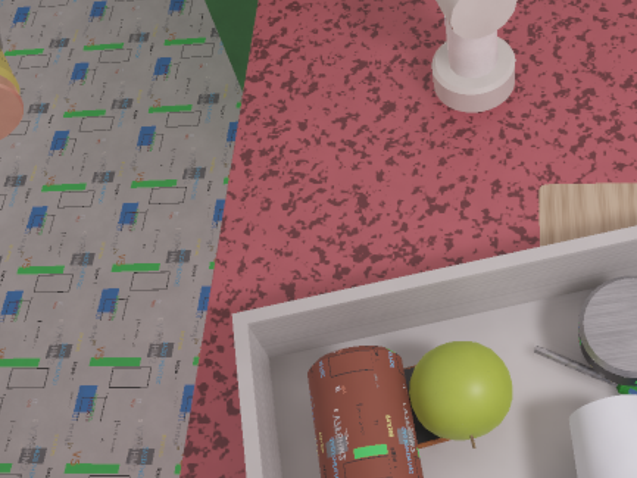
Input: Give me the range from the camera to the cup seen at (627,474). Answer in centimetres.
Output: 55.0 cm
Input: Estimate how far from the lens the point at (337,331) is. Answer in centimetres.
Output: 71.9 cm
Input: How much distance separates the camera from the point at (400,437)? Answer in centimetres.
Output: 61.2 cm
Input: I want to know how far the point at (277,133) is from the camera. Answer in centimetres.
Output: 88.5 cm
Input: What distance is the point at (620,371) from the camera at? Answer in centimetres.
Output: 62.4 cm
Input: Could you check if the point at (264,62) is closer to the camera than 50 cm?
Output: No
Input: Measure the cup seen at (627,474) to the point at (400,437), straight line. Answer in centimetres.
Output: 16.3 cm
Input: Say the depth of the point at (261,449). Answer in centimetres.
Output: 63.0 cm
